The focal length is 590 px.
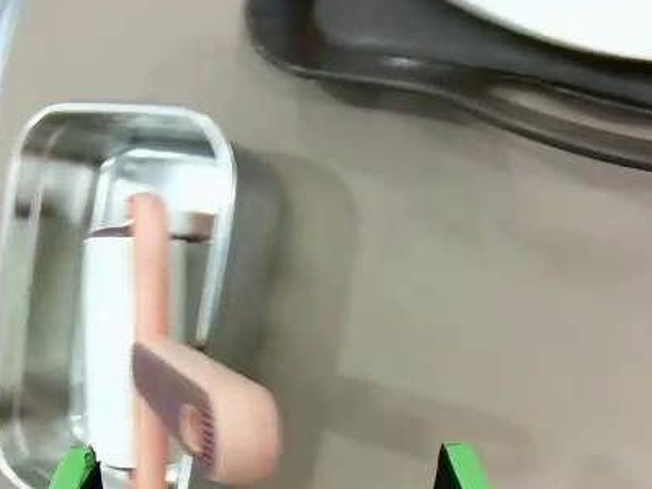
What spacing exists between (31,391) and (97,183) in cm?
11.4

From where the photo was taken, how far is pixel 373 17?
23.8 cm

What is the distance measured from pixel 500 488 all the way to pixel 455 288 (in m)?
0.079

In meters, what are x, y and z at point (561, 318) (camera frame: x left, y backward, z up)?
(-0.086, -0.205, -0.025)

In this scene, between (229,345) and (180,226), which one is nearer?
(229,345)

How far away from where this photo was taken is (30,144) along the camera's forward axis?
0.250m

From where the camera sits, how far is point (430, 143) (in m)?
0.230

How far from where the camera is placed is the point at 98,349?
237mm

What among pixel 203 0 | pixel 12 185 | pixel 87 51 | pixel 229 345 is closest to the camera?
pixel 229 345

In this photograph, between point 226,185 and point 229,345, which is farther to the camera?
point 229,345

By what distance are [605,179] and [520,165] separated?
3.3 cm

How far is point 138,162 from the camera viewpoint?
287 millimetres

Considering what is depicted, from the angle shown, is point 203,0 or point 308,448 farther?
point 203,0

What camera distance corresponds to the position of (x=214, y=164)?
0.268 meters

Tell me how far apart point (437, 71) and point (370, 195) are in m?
0.057

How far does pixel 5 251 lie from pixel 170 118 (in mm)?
109

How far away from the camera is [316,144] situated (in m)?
0.250

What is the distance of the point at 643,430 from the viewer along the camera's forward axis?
0.187 meters

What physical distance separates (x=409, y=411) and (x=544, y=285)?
0.072 m

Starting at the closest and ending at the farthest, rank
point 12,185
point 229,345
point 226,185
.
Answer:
1. point 226,185
2. point 229,345
3. point 12,185

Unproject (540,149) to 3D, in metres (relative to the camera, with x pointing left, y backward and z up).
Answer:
(-0.080, -0.212, 0.037)

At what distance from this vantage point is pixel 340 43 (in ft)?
0.795

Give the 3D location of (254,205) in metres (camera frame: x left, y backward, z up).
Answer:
(0.027, -0.226, 0.015)
